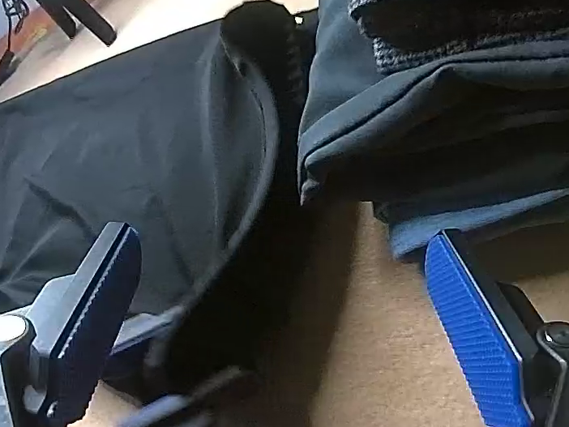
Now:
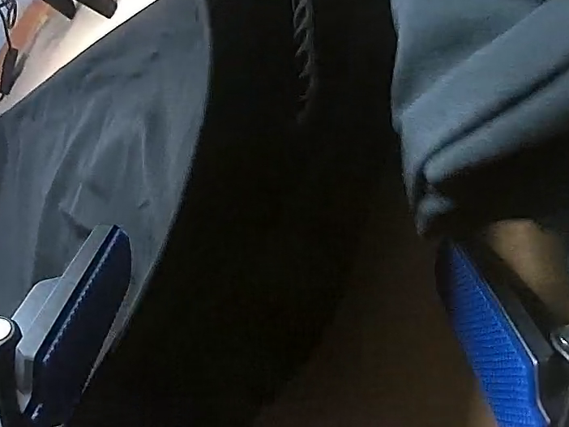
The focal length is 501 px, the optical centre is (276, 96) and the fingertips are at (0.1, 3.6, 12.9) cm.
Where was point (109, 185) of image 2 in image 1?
[95, 177]
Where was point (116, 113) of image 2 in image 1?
[105, 121]
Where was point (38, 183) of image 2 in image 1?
[22, 170]
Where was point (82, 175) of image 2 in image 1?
[69, 167]
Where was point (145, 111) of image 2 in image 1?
[135, 123]
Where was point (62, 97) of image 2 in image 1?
[54, 101]
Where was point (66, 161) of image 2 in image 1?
[53, 155]
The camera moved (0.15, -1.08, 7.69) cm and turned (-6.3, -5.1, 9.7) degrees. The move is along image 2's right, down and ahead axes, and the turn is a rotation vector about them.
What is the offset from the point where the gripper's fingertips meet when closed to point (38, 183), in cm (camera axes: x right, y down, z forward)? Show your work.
Match in image 1: (22, 170)
Lens distortion: too large to triangulate
Estimated depth ~ 31.0 cm
Right of the camera ~ -16.2 cm
Down from the camera ~ 5.9 cm
From the fingertips = (right, down, depth) - fingertips = (-16.2, 5.9, 31.0) - (0.1, 3.6, 12.9) = (-16.3, 2.3, 18.1) cm
Would the fingertips close on that exact spot? no
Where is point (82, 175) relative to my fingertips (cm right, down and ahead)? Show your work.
Match in image 1: (69, 167)
Lens distortion: too large to triangulate
Estimated depth ~ 25.3 cm
Right of the camera ~ -10.4 cm
Down from the camera ~ 4.2 cm
From the fingertips = (right, down, depth) - fingertips = (-10.4, 4.2, 25.3) - (0.1, 3.6, 12.9) = (-10.5, 0.6, 12.4) cm
Would the fingertips close on that exact spot? no
